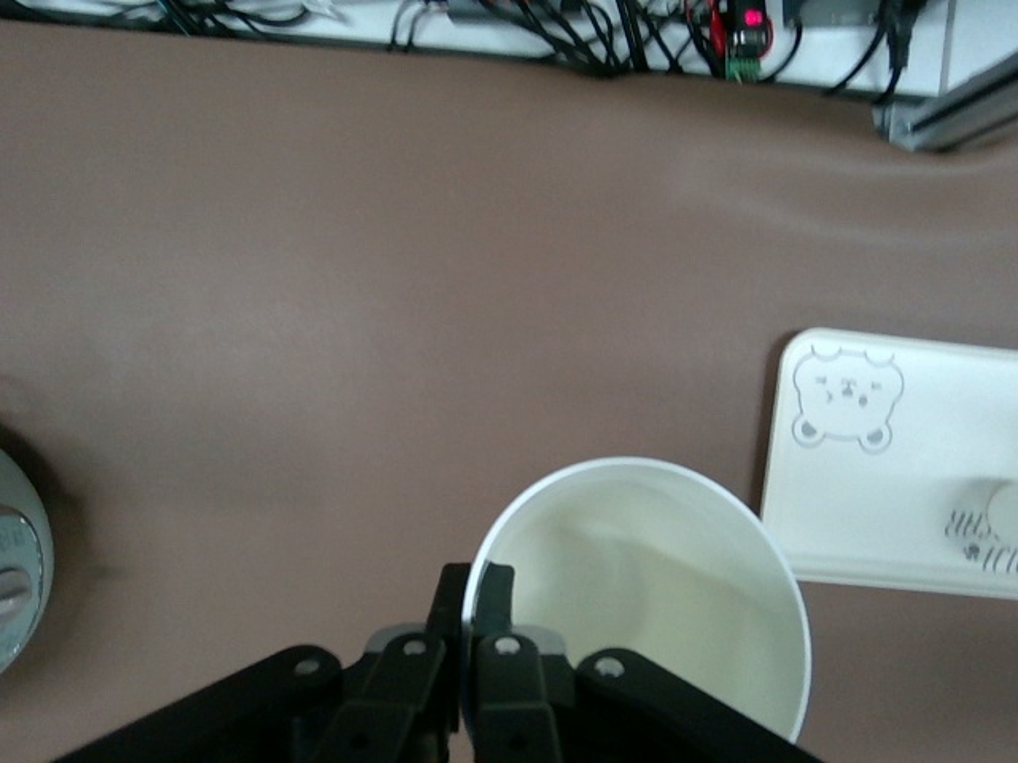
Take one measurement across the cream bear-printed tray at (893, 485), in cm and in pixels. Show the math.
Real span ≈ 22.4 cm
Edges: (886, 585), (908, 338)
Span in pixels = √((908 − 886)² + (585 − 338)²) = 248 px
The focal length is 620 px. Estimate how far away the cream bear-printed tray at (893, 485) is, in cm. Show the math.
Distance = focal length × real span ÷ span in pixels = 620 × 22.4 ÷ 248 = 56.0 cm
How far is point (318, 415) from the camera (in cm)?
52.6
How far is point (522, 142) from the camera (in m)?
0.525
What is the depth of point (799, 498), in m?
0.547
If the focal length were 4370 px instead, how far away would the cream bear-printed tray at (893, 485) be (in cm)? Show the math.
Distance = focal length × real span ÷ span in pixels = 4370 × 22.4 ÷ 248 = 394.7 cm
